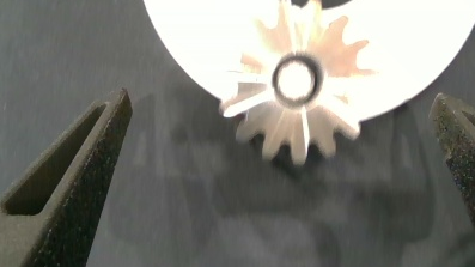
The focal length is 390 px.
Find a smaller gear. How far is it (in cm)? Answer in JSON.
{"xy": [294, 78], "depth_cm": 11.1}
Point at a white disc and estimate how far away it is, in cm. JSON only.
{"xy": [412, 13], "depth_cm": 15.3}
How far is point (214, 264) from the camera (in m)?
0.16
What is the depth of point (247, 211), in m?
0.16
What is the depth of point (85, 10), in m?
0.16
